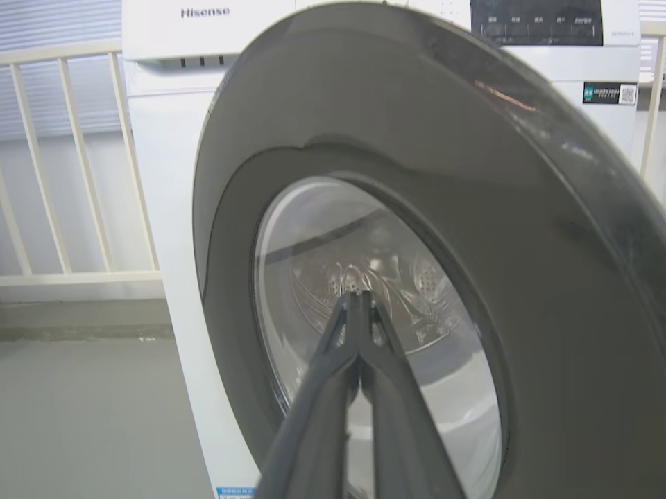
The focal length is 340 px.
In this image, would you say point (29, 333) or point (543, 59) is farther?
point (29, 333)

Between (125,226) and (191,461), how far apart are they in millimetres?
859

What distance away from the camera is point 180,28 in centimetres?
38.8

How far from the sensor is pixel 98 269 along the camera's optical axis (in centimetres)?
136.0

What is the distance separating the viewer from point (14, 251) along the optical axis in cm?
130.7

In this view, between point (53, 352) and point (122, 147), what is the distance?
76.3 centimetres

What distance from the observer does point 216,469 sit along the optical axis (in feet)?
1.802

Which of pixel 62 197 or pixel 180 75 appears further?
pixel 62 197

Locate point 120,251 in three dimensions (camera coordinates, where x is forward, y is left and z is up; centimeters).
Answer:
(132.6, 76.8, -0.7)

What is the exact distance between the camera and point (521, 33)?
14.01 inches

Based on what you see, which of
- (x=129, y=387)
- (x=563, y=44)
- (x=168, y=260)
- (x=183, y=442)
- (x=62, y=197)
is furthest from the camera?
(x=62, y=197)

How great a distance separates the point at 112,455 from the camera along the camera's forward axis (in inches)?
31.72

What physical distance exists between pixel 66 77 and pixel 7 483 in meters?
1.013

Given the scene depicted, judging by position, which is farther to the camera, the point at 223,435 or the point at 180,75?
the point at 223,435

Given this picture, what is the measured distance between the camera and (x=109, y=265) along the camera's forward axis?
4.312 ft

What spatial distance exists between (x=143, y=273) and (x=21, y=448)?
594 mm

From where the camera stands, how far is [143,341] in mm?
1307

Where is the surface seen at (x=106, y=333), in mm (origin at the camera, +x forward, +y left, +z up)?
(1325, 815, -306)

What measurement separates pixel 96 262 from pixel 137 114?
1.159 m

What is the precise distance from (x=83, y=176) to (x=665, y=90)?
187.4 cm

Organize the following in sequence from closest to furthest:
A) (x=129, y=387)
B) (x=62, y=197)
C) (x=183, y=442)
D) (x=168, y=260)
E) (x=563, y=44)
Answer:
(x=563, y=44)
(x=168, y=260)
(x=183, y=442)
(x=129, y=387)
(x=62, y=197)

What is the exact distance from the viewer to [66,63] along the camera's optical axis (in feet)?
3.259

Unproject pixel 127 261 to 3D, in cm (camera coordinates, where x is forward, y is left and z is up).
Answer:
(133.7, 74.7, -4.5)
